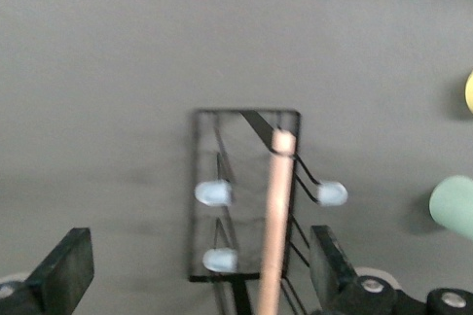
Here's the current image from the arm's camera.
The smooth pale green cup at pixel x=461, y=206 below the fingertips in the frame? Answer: no
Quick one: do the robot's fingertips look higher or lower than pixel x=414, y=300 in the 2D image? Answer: higher
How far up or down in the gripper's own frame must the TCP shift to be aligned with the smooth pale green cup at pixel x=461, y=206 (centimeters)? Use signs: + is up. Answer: -8.7
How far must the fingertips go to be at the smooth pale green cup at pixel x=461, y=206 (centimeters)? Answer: 43.8
